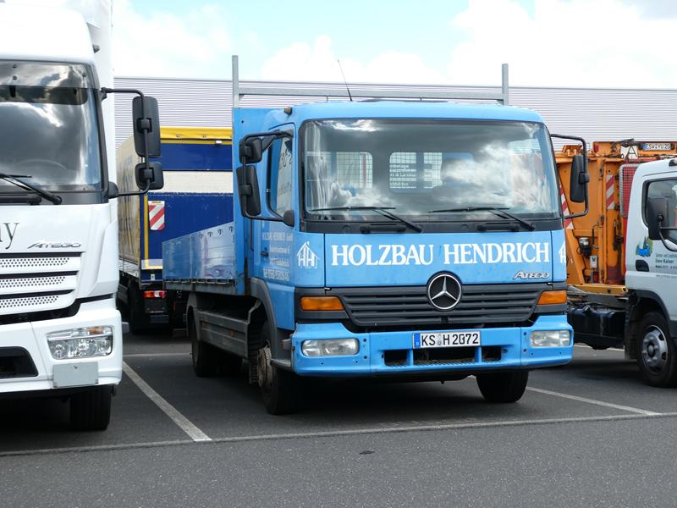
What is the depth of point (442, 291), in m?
8.163
